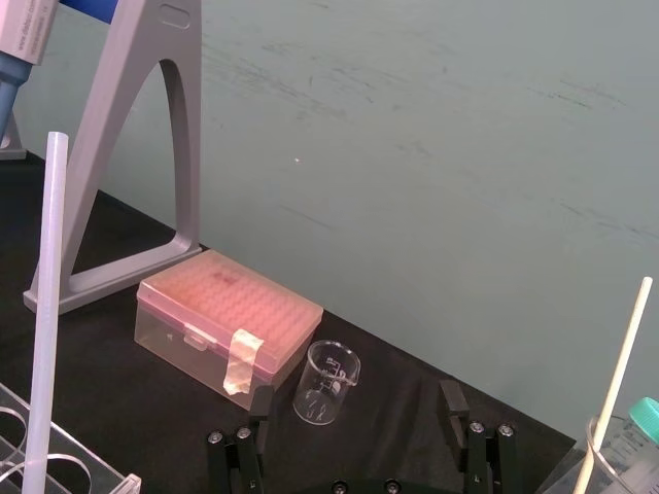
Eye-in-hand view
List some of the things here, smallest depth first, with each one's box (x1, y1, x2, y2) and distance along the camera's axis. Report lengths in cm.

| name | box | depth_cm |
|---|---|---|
| gray pipette stand | [60, 0, 201, 313] | 25.8 |
| pink pipette tip box | [135, 250, 322, 409] | 27.9 |
| small glass beaker | [293, 341, 360, 425] | 30.1 |
| gray pipette stand | [0, 114, 27, 161] | 48.8 |

